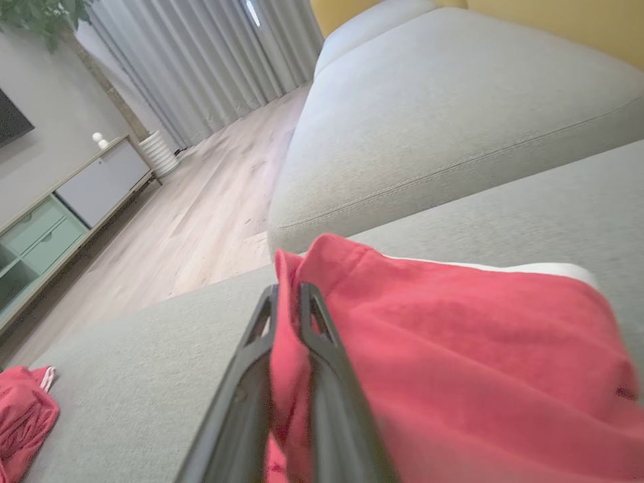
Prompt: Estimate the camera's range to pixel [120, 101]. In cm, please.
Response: Approx. 285.1 centimetres.

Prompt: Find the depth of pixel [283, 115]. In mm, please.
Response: Approx. 2732 millimetres.

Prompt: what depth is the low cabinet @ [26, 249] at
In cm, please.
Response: Approx. 168.1 centimetres.

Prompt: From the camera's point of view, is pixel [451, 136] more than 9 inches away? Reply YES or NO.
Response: YES.

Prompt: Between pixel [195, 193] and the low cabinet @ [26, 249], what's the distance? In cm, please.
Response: Approx. 102.5 centimetres.

